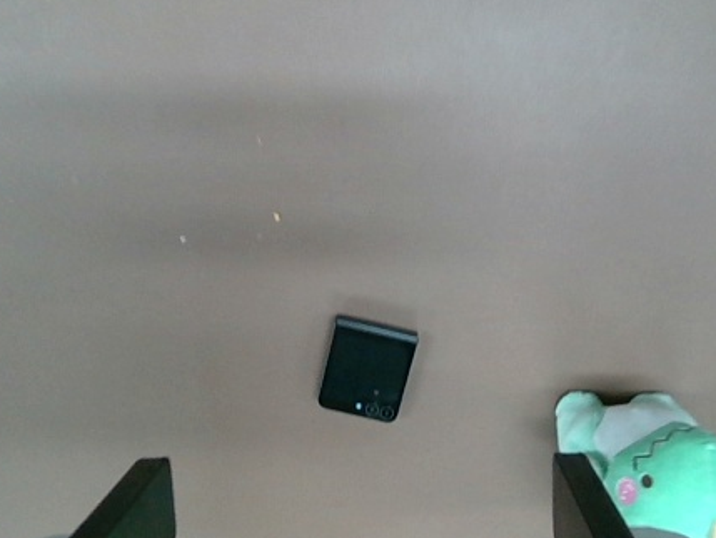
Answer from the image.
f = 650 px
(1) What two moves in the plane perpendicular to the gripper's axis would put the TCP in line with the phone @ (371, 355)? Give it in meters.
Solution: left by 0.015; down by 0.088
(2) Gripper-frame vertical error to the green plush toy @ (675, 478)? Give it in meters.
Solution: down by 0.125
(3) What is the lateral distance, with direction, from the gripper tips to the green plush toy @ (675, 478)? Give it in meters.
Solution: right by 0.184
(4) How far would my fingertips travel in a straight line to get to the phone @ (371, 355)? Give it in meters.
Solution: 0.385
